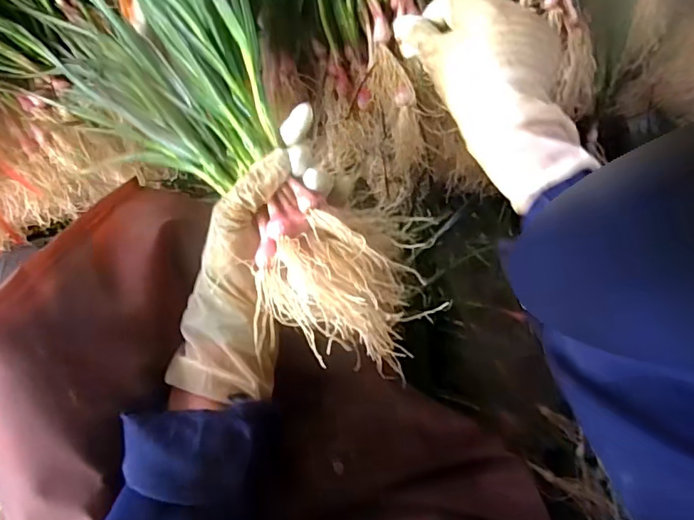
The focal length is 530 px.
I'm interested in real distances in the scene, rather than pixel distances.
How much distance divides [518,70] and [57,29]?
457 mm

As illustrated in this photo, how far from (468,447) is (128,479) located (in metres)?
0.271

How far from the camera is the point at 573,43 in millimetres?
479

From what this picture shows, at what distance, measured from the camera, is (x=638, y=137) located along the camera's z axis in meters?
0.739

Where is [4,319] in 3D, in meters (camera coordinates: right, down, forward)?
(-0.188, 0.033, 0.269)

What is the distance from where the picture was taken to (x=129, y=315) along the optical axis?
332 millimetres

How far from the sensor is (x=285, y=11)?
19.65 inches

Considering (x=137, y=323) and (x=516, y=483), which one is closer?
(x=137, y=323)

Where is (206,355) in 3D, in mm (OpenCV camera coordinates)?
(-94, 62, 340)

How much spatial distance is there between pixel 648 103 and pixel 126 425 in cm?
64.1

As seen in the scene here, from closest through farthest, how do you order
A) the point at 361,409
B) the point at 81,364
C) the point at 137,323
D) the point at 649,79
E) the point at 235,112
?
the point at 81,364 < the point at 137,323 < the point at 235,112 < the point at 361,409 < the point at 649,79

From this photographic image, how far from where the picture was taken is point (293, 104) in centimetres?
52.6

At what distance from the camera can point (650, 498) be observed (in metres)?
0.314

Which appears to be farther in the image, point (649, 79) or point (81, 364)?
point (649, 79)

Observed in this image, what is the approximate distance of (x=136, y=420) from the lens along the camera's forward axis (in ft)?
0.969

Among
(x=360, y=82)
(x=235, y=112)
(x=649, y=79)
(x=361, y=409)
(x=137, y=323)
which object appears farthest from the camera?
(x=649, y=79)

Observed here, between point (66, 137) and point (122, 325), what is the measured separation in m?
0.313

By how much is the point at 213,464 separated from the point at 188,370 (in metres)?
0.063

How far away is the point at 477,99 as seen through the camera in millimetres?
366

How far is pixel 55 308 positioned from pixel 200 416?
10.4 centimetres

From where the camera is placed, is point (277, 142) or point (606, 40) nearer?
point (277, 142)

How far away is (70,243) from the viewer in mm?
329

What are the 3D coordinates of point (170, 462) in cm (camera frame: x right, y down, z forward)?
(-10.2, 11.5, 29.7)
